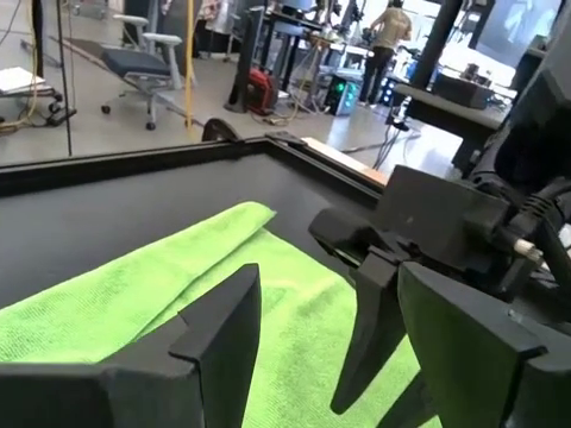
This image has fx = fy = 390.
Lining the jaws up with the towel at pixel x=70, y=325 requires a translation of sixteen centimetres to the left and ten centimetres down.
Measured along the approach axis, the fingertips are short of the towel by twelve centimetres.
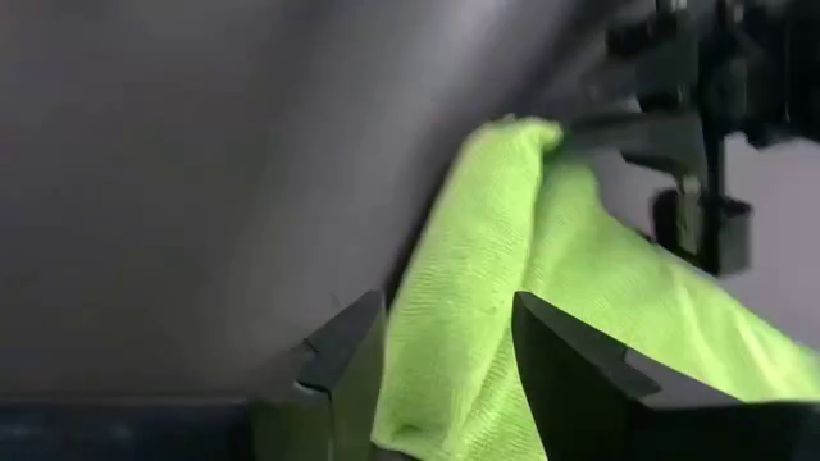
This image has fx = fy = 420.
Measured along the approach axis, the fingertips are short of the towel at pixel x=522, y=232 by seven centimetres.
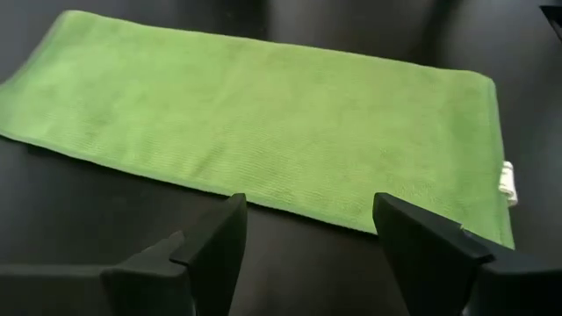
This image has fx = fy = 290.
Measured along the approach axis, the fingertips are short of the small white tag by eight centimetres.
